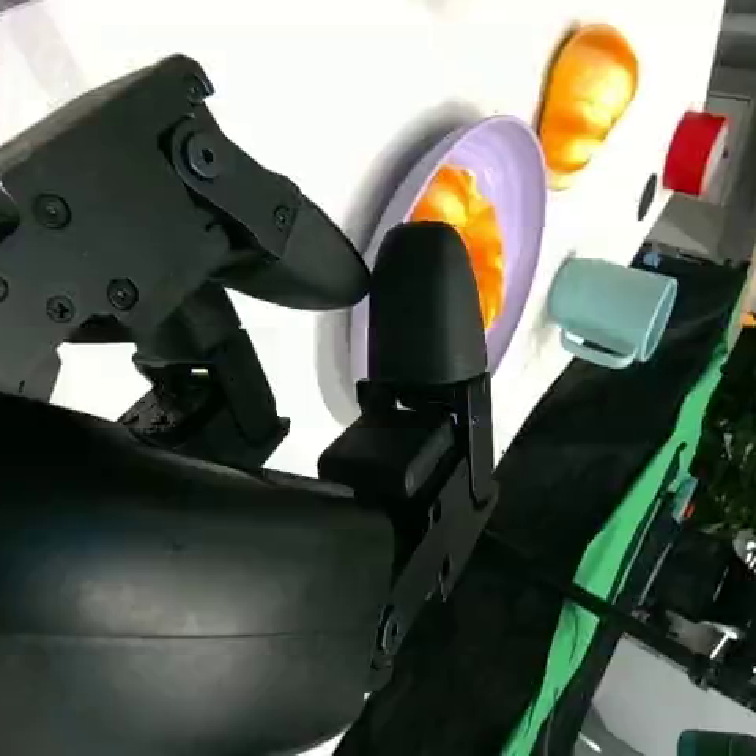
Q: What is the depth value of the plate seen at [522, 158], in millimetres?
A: About 370 millimetres.
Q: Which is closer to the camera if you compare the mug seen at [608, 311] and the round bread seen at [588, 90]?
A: The round bread.
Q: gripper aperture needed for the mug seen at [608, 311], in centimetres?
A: About 11.2 centimetres.
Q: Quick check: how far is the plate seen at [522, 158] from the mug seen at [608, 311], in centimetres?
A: About 20.8 centimetres.
